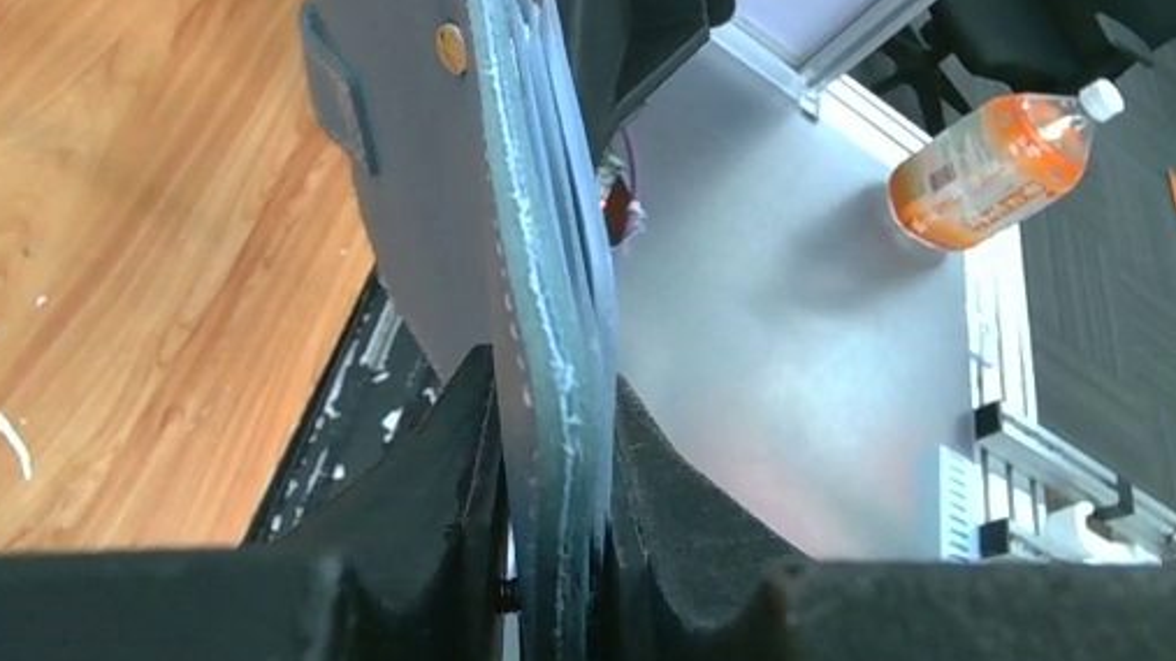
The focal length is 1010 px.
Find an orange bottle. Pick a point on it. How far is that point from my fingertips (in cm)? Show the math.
Where the fingertips would meet: pixel (558, 374), depth ≈ 14.9 cm
Orange bottle: pixel (998, 168), depth ≈ 84.0 cm
Ahead = object depth - fingertip depth = 84.0 - 14.9 = 69.1 cm
Right of the fingertips ≈ 36.7 cm
Down from the fingertips ≈ -8.7 cm
Distance = √(ahead² + right² + down²) = √(69.1² + 36.7² + (-8.7)²) = 78.7 cm
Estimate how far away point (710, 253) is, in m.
0.759
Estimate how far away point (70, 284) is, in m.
0.490
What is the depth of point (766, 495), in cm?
67.2
